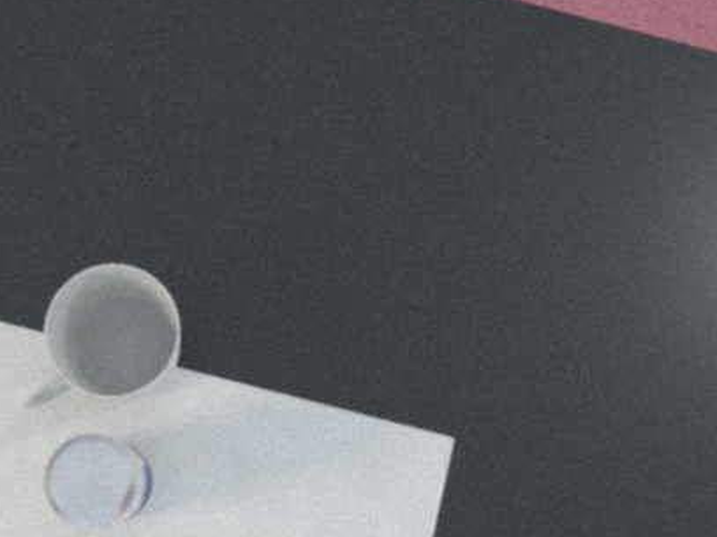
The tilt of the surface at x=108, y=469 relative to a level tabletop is 0°.
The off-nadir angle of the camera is 11°.
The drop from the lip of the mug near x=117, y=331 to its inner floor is 98 mm.
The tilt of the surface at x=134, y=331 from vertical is 90°.
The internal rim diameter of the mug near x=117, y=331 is 80 mm.
